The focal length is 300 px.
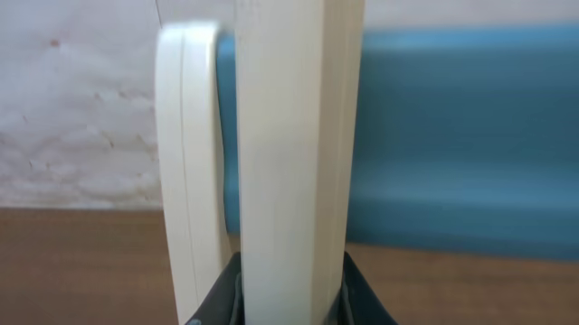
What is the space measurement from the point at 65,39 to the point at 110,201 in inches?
9.47

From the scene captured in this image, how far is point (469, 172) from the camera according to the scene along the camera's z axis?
8.3 centimetres

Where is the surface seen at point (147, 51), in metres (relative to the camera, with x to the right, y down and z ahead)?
(-0.172, -0.140, 0.361)

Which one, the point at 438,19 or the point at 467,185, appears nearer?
the point at 467,185

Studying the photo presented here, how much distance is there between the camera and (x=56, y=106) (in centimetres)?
40.5

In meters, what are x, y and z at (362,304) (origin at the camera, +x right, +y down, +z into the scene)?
(0.018, 0.033, 0.069)

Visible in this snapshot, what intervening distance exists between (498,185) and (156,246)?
1.329 feet

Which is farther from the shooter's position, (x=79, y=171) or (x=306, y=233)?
(x=79, y=171)

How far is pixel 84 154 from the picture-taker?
0.44 m

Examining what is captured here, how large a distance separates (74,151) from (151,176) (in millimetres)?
118

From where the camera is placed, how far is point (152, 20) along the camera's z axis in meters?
0.34

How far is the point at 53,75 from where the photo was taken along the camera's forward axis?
1.265 ft

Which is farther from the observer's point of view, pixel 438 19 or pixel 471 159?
pixel 438 19

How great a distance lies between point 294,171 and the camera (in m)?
0.06

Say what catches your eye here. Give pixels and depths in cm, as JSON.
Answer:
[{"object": "blue bar", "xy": [453, 135], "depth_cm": 8.1}, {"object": "pipette", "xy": [294, 135], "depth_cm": 6.0}]

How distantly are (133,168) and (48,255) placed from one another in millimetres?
154

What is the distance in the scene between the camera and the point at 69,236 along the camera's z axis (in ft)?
1.38

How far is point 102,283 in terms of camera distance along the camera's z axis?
347 mm
